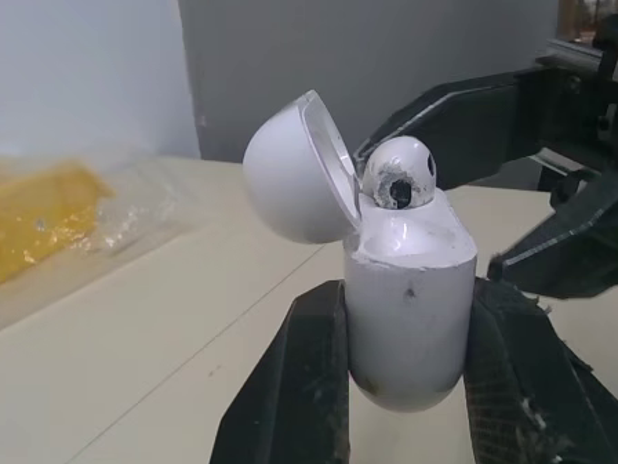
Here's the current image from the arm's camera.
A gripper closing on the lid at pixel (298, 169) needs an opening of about 1.7 centimeters.
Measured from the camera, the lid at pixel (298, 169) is 7.9 centimeters away.
